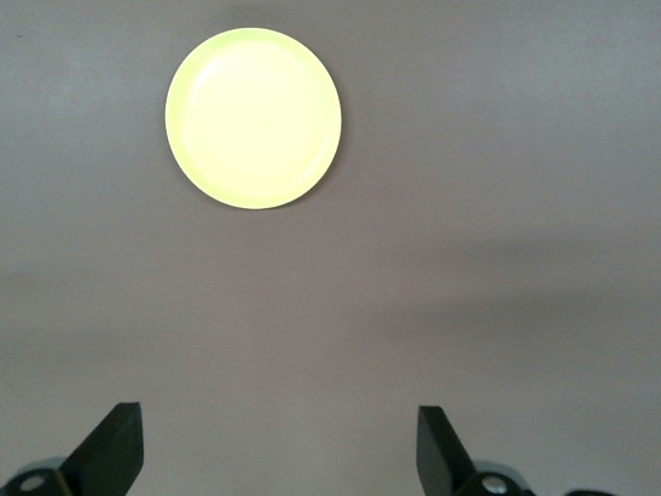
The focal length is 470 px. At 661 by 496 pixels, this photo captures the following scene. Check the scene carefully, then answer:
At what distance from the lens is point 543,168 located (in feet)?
1.732

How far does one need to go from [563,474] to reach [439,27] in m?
0.573

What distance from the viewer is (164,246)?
52.9 cm

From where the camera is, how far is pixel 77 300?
538mm

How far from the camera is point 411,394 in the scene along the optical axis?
58.1cm

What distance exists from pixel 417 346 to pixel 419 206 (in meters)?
0.170

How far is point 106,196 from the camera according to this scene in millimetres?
514

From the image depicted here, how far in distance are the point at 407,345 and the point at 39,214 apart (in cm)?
45.3

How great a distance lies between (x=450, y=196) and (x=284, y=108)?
8.17 inches

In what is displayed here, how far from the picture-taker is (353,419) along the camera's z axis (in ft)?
1.920

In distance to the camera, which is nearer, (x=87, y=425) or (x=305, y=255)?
(x=305, y=255)

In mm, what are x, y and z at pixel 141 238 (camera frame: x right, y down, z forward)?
(-215, -10, 526)

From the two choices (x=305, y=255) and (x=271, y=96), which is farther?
(x=305, y=255)

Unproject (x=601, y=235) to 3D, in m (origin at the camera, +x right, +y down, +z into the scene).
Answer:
(0.313, -0.015, 0.547)

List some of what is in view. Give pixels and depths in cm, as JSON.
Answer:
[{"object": "yellow plate", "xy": [254, 119], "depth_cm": 50.0}]

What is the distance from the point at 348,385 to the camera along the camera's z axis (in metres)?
0.575

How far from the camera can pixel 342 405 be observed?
0.580 m
